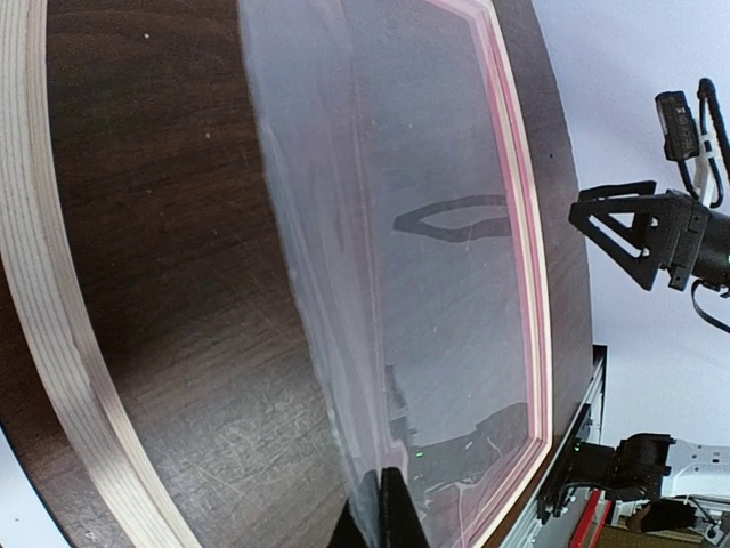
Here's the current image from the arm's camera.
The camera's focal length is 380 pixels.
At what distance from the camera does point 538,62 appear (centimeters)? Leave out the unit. 38.1
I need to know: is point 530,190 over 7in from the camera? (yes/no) Yes.
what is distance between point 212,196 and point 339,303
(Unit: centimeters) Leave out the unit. 7.3
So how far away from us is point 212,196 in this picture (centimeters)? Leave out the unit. 13.0
